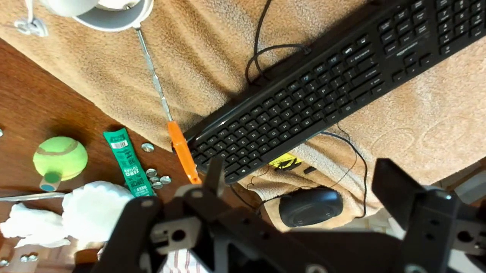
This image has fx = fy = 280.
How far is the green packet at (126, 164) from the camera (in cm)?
43.4
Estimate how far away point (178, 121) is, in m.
0.413
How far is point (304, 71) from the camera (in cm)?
34.1
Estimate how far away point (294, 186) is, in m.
0.566
